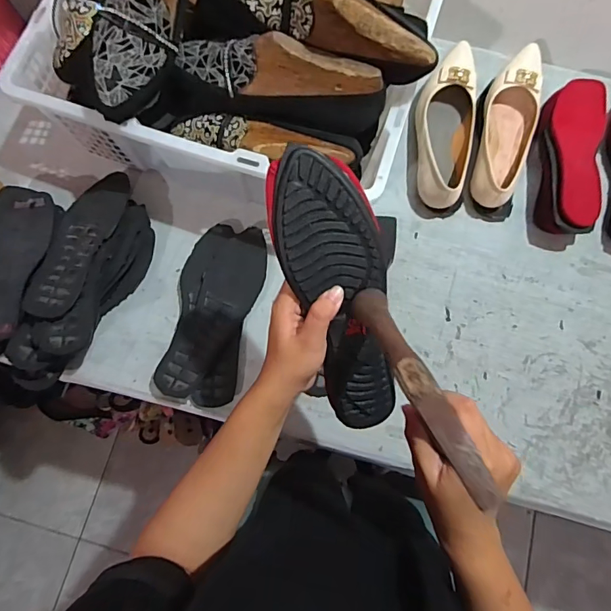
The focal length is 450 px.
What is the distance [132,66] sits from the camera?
1.564 ft

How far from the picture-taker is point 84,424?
1275 millimetres

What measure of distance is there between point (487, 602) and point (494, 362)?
0.338 meters

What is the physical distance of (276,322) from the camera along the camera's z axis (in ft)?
1.205

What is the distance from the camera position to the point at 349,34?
0.460 metres

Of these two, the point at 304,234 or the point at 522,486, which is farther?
the point at 522,486

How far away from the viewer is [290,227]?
33.6 cm

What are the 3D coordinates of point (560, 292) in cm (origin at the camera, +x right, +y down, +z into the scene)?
(36.9, -1.9, 64.7)

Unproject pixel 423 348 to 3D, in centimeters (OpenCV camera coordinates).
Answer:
(16.3, 5.9, 61.6)

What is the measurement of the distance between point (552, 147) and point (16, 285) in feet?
2.500

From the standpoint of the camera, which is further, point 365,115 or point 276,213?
point 365,115

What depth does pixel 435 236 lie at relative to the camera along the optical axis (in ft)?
2.184

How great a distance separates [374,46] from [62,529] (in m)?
1.439

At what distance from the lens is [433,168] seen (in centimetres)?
61.7

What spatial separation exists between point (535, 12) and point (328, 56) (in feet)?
1.333

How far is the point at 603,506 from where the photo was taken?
0.569m

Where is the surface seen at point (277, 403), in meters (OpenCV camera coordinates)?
(-0.024, 0.083, 0.382)

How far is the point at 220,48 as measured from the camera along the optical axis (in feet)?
1.666

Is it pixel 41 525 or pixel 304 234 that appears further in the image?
pixel 41 525

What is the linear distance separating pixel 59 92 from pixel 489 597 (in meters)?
0.746

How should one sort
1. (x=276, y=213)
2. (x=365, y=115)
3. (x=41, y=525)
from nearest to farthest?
(x=276, y=213) → (x=365, y=115) → (x=41, y=525)

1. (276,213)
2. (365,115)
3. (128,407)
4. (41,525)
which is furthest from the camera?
(41,525)

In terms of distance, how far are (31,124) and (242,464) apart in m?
0.638
